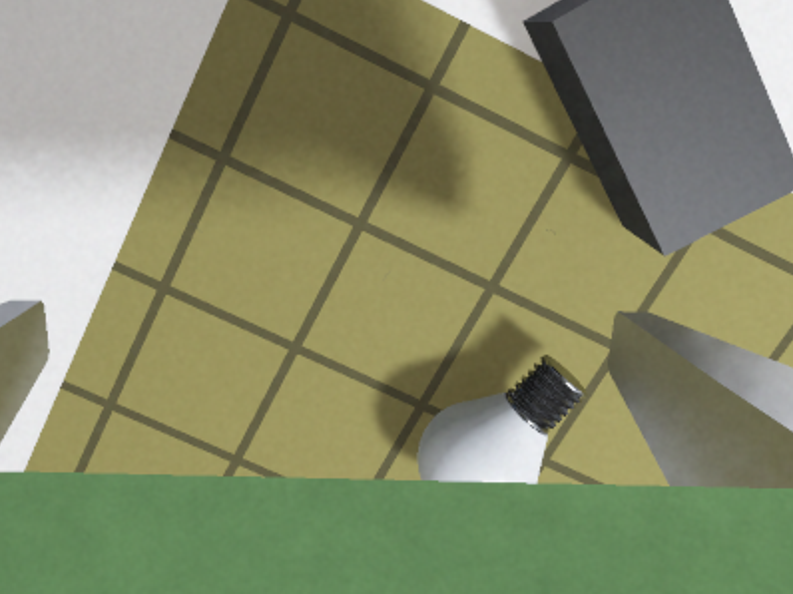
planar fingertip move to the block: 69 millimetres to the right, 42 millimetres up.
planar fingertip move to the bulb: 40 millimetres to the right, 36 millimetres down.
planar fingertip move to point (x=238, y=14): 21 millimetres to the left, 57 millimetres up.
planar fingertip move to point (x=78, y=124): 61 millimetres to the left, 31 millimetres up.
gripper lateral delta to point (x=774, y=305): 114 millimetres to the right.
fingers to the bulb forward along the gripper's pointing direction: 24 millimetres.
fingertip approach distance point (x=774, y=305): 48 millimetres.
